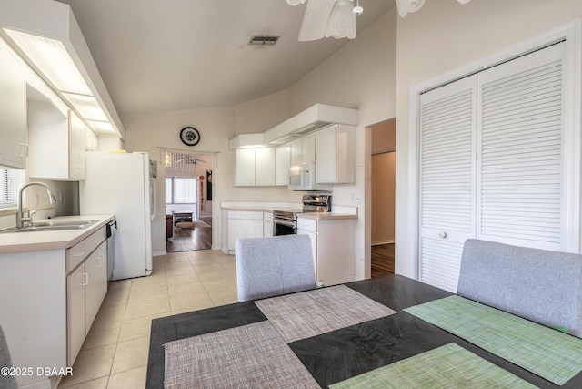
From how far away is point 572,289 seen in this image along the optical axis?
1.00 meters

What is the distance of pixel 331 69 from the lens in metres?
4.36

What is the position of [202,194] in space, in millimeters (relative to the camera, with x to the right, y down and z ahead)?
(-3950, 0, 12219)

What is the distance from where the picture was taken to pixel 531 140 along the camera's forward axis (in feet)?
5.48

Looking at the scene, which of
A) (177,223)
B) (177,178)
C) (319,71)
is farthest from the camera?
(177,178)

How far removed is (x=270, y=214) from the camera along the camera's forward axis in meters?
4.78

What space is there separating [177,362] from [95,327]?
7.53ft

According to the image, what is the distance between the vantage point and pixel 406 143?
98.6 inches

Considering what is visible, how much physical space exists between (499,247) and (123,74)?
3.92 metres

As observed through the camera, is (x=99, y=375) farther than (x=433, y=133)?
No

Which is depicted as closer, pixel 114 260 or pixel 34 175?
pixel 34 175

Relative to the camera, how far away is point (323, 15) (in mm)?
1373

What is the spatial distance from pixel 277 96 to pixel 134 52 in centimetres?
329

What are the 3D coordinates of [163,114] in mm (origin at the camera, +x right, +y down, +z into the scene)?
(-2391, -1498, 5133)

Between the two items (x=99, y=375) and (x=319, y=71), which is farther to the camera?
(x=319, y=71)

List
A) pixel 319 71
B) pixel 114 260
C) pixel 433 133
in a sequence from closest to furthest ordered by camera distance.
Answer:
pixel 433 133
pixel 114 260
pixel 319 71

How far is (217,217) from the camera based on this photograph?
5.62 meters

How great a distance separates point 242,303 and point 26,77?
2429mm

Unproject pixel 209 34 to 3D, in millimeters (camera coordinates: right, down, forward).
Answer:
(-834, -1640, 2811)

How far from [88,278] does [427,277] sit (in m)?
2.74

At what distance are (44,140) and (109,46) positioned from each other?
1.14m

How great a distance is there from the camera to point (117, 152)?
3795mm

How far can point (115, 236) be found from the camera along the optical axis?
3633 mm
